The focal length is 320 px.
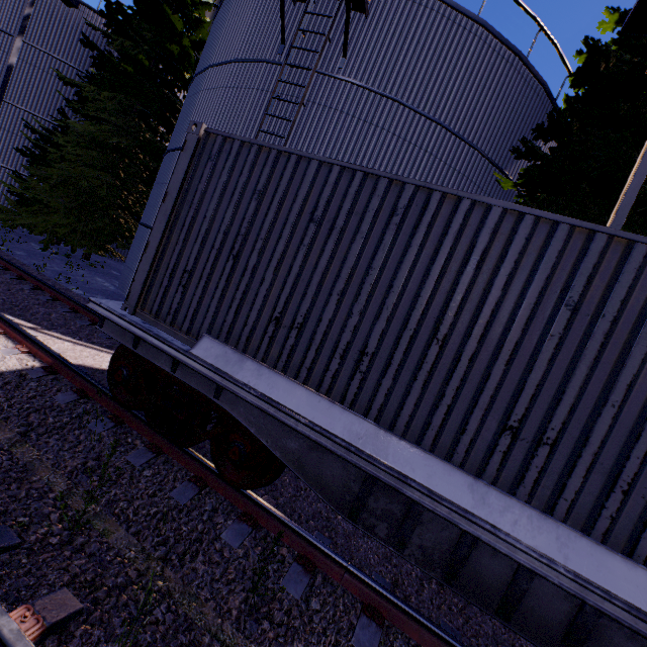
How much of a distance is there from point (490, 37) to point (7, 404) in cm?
1419

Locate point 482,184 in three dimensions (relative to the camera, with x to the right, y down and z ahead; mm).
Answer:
(5191, -4532, 10547)

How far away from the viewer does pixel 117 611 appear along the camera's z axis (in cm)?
242

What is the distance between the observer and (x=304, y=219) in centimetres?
364

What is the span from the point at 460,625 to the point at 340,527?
1571mm

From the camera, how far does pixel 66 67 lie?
16.9 metres

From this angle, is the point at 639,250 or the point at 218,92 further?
the point at 218,92

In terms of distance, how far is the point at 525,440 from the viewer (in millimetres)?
2799

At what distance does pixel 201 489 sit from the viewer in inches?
150

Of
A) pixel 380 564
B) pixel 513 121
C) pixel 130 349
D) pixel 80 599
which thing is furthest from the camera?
pixel 513 121

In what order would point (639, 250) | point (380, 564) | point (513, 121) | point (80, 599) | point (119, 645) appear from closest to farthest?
point (119, 645)
point (80, 599)
point (639, 250)
point (380, 564)
point (513, 121)

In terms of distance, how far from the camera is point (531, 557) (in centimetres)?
253

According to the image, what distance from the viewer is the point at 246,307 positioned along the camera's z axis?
150 inches

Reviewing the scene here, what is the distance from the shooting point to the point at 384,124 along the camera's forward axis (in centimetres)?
953

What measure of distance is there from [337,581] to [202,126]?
551 cm

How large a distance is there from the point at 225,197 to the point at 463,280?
2.95 m

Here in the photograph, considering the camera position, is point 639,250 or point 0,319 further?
point 0,319

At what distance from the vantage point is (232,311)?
3.84m

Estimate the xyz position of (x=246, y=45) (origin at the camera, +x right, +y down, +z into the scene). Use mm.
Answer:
(-2551, -9154, 10672)

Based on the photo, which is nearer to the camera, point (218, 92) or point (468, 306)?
point (468, 306)

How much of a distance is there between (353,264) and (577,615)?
3.42m

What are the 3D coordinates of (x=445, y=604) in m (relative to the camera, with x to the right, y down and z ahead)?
(1.38, 3.19, 3.68)

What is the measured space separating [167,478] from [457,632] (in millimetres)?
3543
